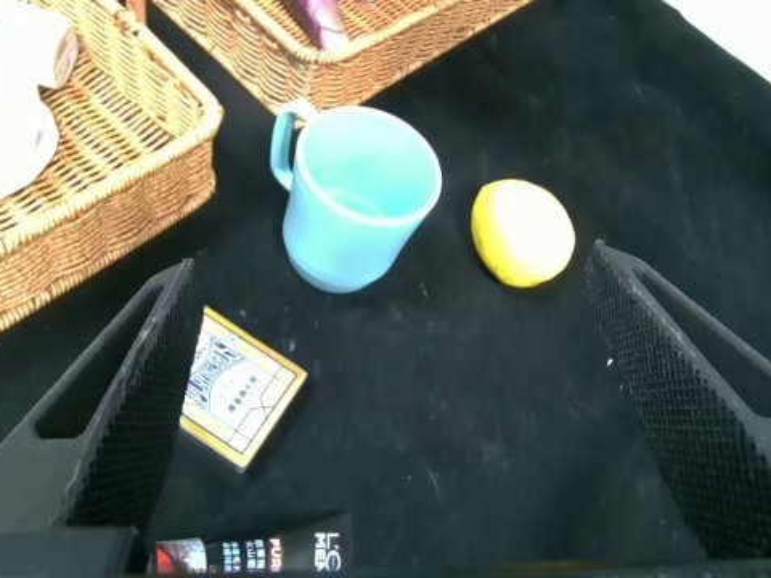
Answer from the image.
* **the lemon observed depth:** 34.5 centimetres.
* **camera-to-blue cup distance:** 33.2 centimetres.
* **the blue cup at pixel (354, 183) → the card box at pixel (233, 394) length:** 15.0 centimetres.
* **the card box camera distance:** 27.6 centimetres.
